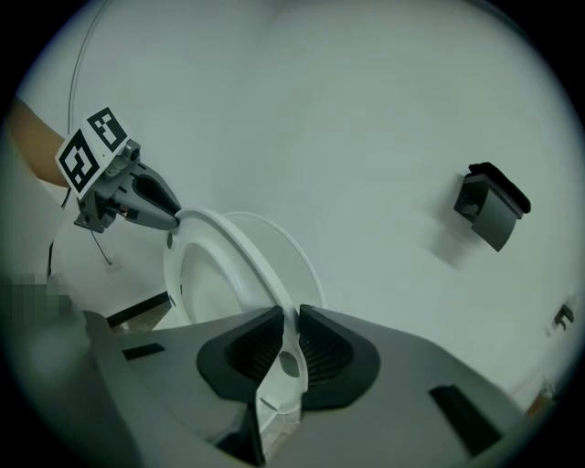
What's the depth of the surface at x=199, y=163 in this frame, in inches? 22.1 inches.
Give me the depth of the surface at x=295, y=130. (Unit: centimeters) 43.1 centimeters.
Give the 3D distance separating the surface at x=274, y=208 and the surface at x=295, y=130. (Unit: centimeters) 30.9 centimeters.
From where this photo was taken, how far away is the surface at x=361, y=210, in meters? 0.393 meters.
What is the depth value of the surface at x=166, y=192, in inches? 6.8 inches.
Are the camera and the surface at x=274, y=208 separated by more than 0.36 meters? Yes.
